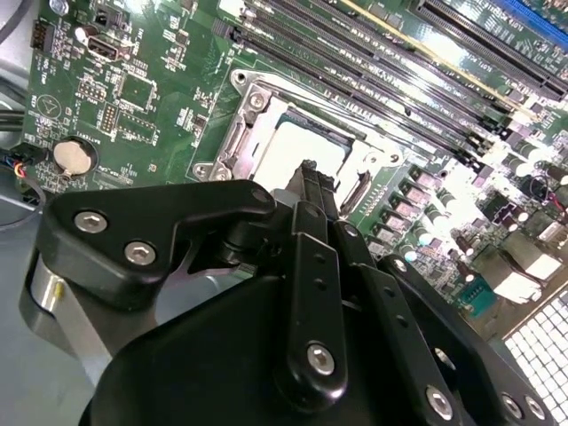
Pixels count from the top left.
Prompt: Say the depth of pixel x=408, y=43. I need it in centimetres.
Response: 16.7 centimetres

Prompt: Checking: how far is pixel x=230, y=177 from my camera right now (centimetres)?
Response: 19.7 centimetres

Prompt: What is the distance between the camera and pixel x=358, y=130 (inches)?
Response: 7.4 inches

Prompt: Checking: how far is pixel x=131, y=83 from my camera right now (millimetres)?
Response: 178 millimetres

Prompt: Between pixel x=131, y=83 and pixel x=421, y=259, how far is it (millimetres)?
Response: 202 millimetres

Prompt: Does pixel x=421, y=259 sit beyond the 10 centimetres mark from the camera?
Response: yes

